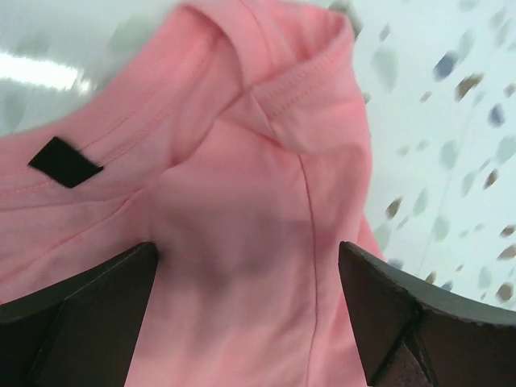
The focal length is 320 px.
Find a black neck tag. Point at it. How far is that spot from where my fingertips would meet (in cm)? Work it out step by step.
Where the fingertips would meet: pixel (245, 248), depth ≈ 14.8 cm
Black neck tag: pixel (58, 160), depth ≈ 12.5 cm
Ahead = object depth - fingertip depth = 12.5 - 14.8 = -2.3 cm
Right of the fingertips ≈ -7.4 cm
Down from the fingertips ≈ -3.9 cm
Distance = sqrt(ahead^2 + right^2 + down^2) = sqrt((-2.3)^2 + (-7.4)^2 + (-3.9)^2) = 8.7 cm
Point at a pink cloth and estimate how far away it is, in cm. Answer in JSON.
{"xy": [228, 137], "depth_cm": 14.4}
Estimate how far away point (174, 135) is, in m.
0.139
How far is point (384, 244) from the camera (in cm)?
19.7
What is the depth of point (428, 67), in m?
0.172
